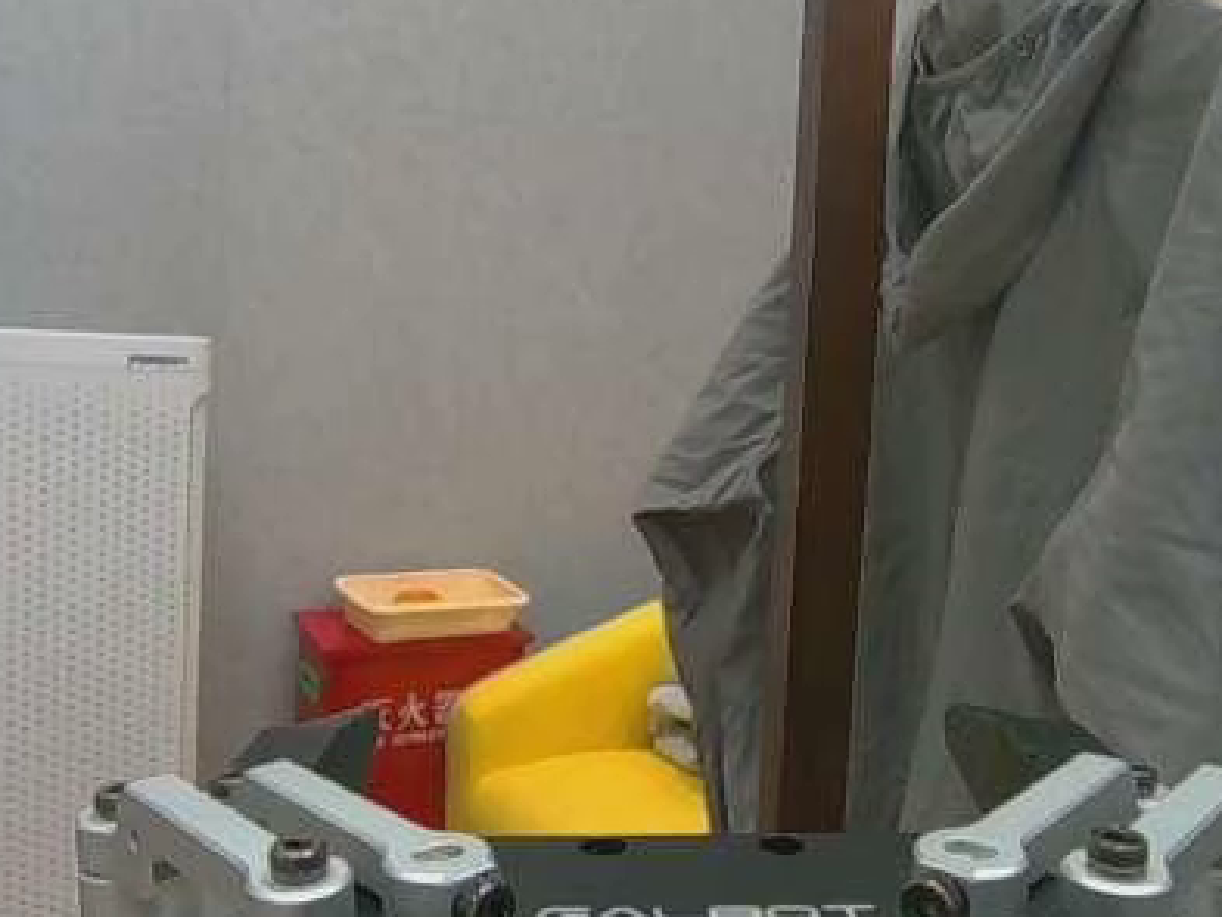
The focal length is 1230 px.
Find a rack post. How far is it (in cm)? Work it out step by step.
Pixel: (850, 216)
Edges: (791, 255), (878, 260)
Size in the image = √((878 - 791)² + (260 - 255)²) = 87 px
Actual size ≈ 4.4 cm
Distance from the camera = focal length × actual size / size in the image = 1230 × 4.4 / 87 = 62.2 cm
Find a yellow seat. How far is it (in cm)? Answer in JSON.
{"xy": [551, 756], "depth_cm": 193.6}
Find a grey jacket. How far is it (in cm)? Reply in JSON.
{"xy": [1089, 508], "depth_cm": 42.7}
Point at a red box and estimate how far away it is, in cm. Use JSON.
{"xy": [352, 672], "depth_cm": 186.3}
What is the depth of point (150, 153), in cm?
187.3
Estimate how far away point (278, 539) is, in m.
2.032
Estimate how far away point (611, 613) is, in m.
2.341
